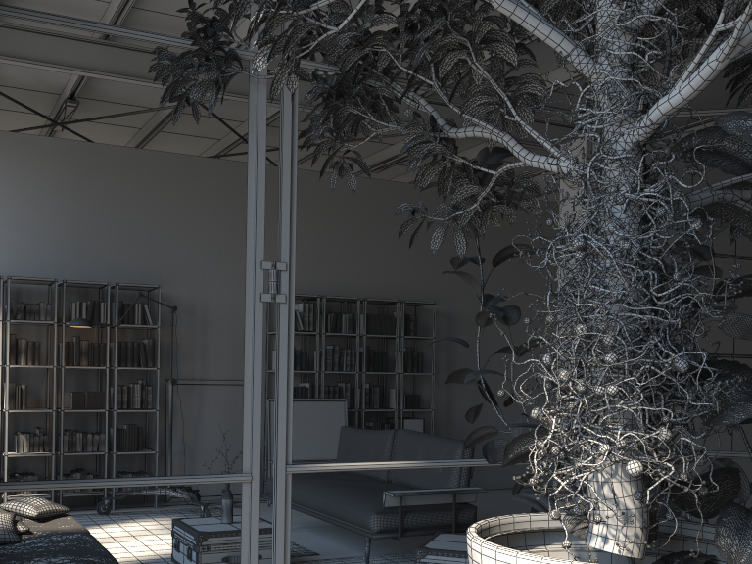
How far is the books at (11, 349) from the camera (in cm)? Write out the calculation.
Opposite edges: (12, 333), (12, 365)
Real size ≈ 30.3 cm
Size in pixels = 365 − 333 = 32 px
Focal length ≈ 870 px
Distance = focal length × real size / size in pixels = 870 × 30.3 / 32 = 823.8 cm
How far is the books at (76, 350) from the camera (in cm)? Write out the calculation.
Opposite edges: (75, 335), (77, 365)
Real size ≈ 30.0 cm
Size in pixels = √((77 − 75)² + (365 − 335)²) = 30 px
Distance = focal length × real size / size in pixels = 870 × 30.0 / 30 = 870.0 cm
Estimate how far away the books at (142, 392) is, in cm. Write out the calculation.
Opposite edges: (140, 380), (142, 409)
Real size ≈ 30.0 cm
Size in pixels = √((142 − 140)² + (409 − 380)²) = 29 px
Distance = focal length × real size / size in pixels = 870 × 30.0 / 29 = 900.0 cm
